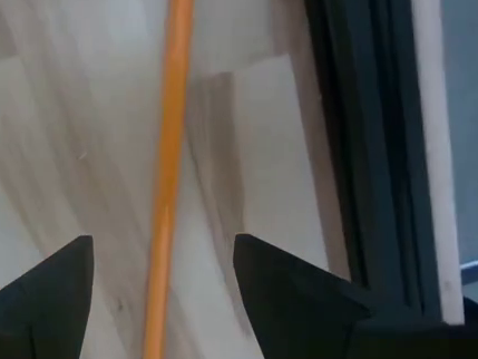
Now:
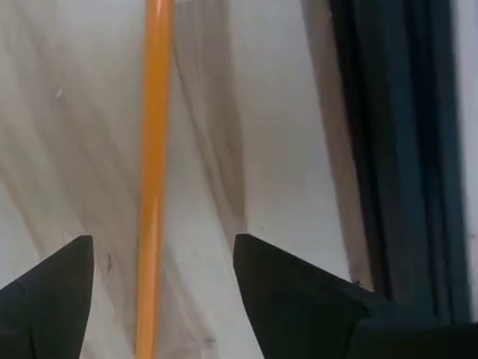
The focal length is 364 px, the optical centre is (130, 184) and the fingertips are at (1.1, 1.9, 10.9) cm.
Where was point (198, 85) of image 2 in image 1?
[205, 151]
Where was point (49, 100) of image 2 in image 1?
[74, 160]
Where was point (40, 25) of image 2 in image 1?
[70, 98]
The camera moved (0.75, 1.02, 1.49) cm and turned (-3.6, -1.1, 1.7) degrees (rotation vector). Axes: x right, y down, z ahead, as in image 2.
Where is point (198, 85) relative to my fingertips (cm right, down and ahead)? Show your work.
In image 1: (205, 151)
Lens distortion: small
Corrected for the turn = (205, 151) rotated by (3.6, 1.1, -1.7) degrees = (212, 125)
Shift in y = 125 − 85 = 40 px
Pixels from centre = 125 − 184 = -59 px
Depth = (focal length × move down − pixels from centre × move ahead) / shift = (364 × 1.02 − (-59) × 1.49) / 40 = (371.28 − (-87.91)) / 40 = 459.19 / 40 = 11.5 cm
Right of the camera = (x − centre x) × depth / focal length = (198 − 130) × 11.5 / 364 = 2.1 cm
Down from the camera = (y − centre y) × depth / focal length = (85 − 184) × 11.5 / 364 = -3.1 cm
Offset = (right, down, depth) − fingertips = (2.1, -3.1, 11.5) − (1.1, 1.9, 10.9) = (1.0, -5.0, 0.6) cm
If I closed now, would that point be between the fingertips? no
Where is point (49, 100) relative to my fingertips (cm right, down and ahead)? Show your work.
In image 1: (74, 160)
Lens distortion: small
Corrected for the turn = (74, 160) rotated by (3.6, 1.1, -1.7) degrees = (80, 139)
Shift in y = 139 − 100 = 39 px
Pixels from centre = 139 − 184 = -45 px
Depth = (focal length × move down − pixels from centre × move ahead) / shift = (364 × 1.02 − (-45) × 1.49) / 39 = (371.28 − (-67.05)) / 39 = 438.33 / 39 = 11.2 cm
Right of the camera = (x − centre x) × depth / focal length = (49 − 130) × 11.2 / 364 = -2.5 cm
Down from the camera = (y − centre y) × depth / focal length = (100 − 184) × 11.2 / 364 = -2.6 cm
Offset = (right, down, depth) − fingertips = (-2.5, -2.6, 11.2) − (1.1, 1.9, 10.9) = (-3.6, -4.5, 0.3) cm
If I closed now, would that point be between the fingertips? no
